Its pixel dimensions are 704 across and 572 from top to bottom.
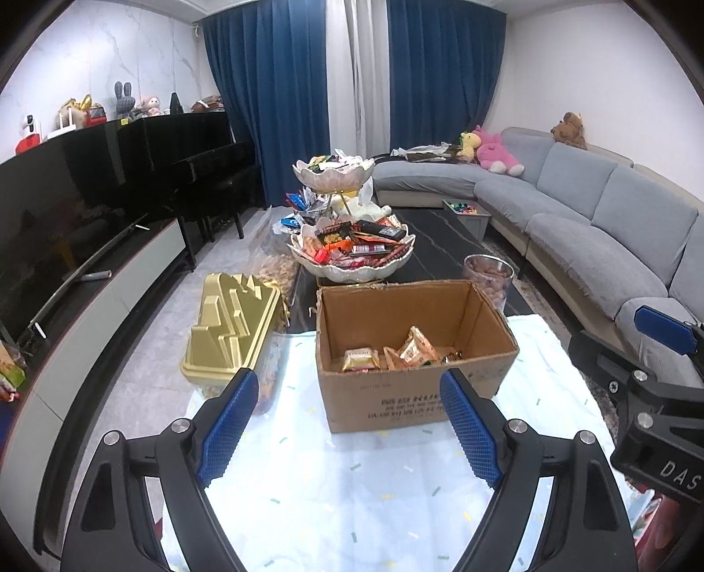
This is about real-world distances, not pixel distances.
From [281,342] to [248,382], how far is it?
37.2 cm

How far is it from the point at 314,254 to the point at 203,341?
0.32 metres

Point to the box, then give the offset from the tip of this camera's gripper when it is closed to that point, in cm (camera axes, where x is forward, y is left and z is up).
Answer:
(414, 352), offset (26.6, -9.9, -4.6)

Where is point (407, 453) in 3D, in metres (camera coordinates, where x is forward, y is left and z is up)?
(0.322, -0.080, -0.212)

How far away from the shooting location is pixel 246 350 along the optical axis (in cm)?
34.3

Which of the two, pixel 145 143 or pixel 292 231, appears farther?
pixel 145 143

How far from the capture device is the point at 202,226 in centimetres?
188.3

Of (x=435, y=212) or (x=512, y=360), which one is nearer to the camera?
(x=512, y=360)

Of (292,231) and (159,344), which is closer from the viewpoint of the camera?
(292,231)

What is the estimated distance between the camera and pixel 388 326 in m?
0.42

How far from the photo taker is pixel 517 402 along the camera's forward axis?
0.36 metres

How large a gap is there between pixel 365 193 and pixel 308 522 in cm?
84.3

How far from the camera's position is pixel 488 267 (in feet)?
1.55

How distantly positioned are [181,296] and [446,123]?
8.905 feet

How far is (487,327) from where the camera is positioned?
34.6cm

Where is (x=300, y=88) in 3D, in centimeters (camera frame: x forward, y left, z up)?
(187.9, 43.7, 191.0)

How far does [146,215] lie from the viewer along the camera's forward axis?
4.443ft

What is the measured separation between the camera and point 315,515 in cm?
25.6
